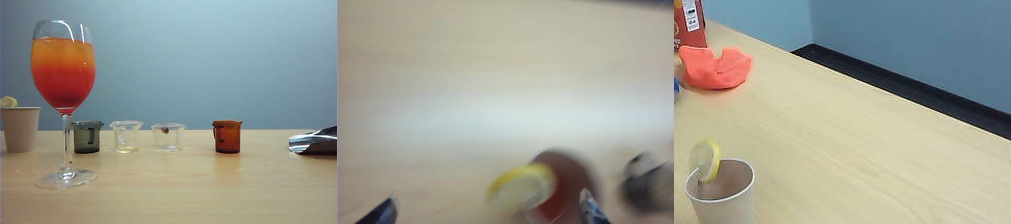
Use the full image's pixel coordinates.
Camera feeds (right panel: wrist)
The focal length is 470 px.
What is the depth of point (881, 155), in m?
0.68
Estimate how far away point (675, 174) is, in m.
0.69
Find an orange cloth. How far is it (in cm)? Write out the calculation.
Pixel: (714, 66)
Endpoints: (683, 67), (751, 69)
Apparent span = sqrt((751 - 683)**2 + (69 - 67)**2) = 68 px
Actual span ~ 13.6 cm
Depth = focal length * actual span / apparent span = 470 * 13.6 / 68 = 94.0 cm
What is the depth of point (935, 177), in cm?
62.1
